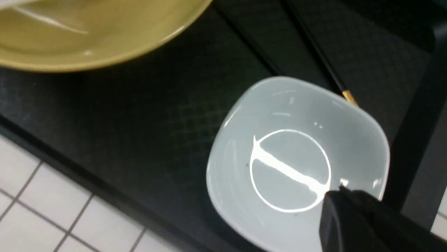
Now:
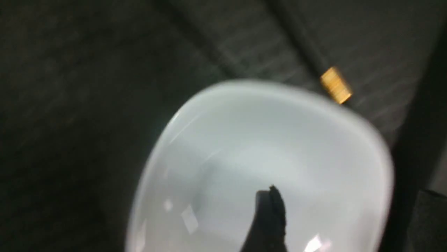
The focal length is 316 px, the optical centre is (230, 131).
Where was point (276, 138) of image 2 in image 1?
[317, 119]
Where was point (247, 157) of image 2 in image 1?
[294, 133]
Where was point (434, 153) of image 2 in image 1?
[425, 147]
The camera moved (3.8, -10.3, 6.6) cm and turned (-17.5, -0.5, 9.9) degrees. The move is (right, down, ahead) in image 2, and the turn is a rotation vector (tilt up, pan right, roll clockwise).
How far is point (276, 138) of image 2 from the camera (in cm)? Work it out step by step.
Same point in image 1: (317, 119)
Lens distortion: small
Without the rotation = (317, 119) rotated by (17.5, 0.5, -9.9) degrees = (314, 2)
Disparity in y = 2 - 138 = -136 px
Pixels from centre = 2 - 131 = -129 px
Depth = (focal length * move down - pixels from centre * move ahead) / disparity = (316 * (-10.3) - (-129) * 6.6) / (-136) = (-3254.8 - (-851.4)) / (-136) = -2403.4 / (-136) = 17.7 cm
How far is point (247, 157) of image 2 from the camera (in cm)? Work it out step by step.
Same point in image 1: (294, 133)
Lens distortion: small
Without the rotation = (294, 133) rotated by (17.5, 0.5, -9.9) degrees = (291, 22)
Disparity in y = 22 - 157 = -135 px
Pixels from centre = 22 - 131 = -109 px
Depth = (focal length * move down - pixels from centre * move ahead) / disparity = (316 * (-10.3) - (-109) * 6.6) / (-135) = (-3254.8 - (-719.4)) / (-135) = -2535.4 / (-135) = 18.8 cm
